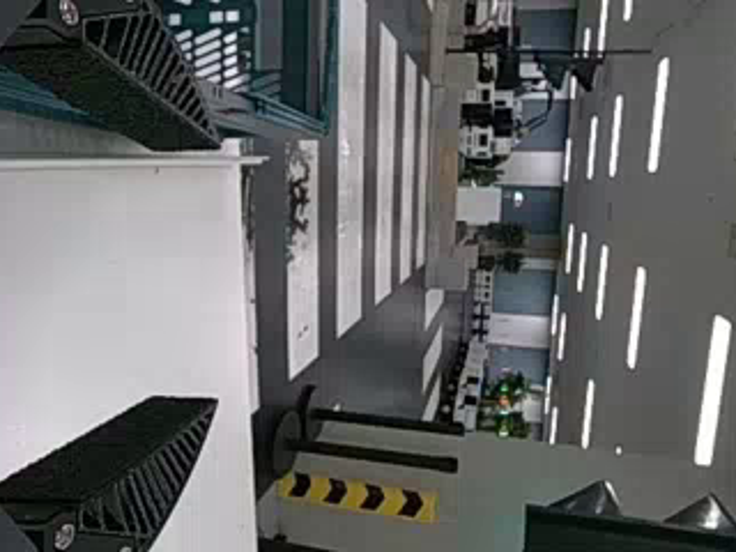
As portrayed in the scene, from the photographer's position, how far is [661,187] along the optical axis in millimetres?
5334

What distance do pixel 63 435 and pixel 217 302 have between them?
0.208m

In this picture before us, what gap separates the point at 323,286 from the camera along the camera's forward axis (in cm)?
297.0

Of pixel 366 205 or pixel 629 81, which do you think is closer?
pixel 366 205

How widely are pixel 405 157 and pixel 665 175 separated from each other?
2834mm

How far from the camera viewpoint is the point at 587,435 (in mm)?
8119

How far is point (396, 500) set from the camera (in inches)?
93.93

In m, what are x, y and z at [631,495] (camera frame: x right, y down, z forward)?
(1.303, 1.090, 2.393)

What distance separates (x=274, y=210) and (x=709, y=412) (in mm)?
3586

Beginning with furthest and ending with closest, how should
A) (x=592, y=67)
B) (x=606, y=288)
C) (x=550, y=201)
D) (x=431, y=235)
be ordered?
(x=550, y=201) > (x=606, y=288) > (x=431, y=235) > (x=592, y=67)

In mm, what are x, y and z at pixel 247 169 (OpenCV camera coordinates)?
(-488, -436, 2052)

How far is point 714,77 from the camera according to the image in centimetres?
407.9

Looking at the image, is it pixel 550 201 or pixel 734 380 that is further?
pixel 550 201

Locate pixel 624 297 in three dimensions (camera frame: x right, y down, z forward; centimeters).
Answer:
(347.9, 29.6, 657.9)

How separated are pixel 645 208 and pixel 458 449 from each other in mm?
4551

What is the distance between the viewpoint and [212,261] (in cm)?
53.7

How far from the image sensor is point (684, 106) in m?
4.744

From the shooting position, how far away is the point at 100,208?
389 mm

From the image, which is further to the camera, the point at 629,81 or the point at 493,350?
the point at 493,350

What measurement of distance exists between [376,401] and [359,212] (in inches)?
72.15

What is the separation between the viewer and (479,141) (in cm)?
869.4

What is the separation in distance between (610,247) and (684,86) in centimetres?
325.1

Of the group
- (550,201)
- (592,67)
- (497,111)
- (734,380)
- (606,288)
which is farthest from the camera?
(550,201)
